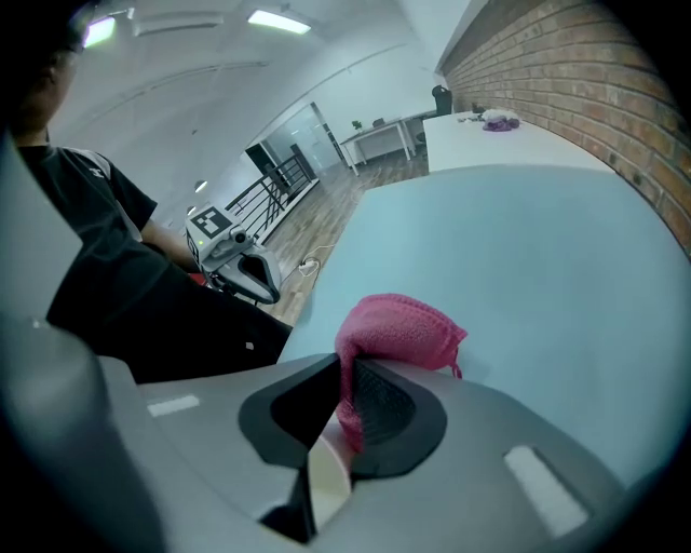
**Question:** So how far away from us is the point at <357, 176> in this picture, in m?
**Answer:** 2.99 m

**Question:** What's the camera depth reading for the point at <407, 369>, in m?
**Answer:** 0.08 m

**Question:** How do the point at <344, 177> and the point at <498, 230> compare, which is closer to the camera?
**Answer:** the point at <498, 230>

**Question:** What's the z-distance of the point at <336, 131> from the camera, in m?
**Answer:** 2.93 m

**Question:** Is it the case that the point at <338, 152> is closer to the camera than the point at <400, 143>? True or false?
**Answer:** false

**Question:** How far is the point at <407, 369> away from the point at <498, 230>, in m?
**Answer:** 0.25 m

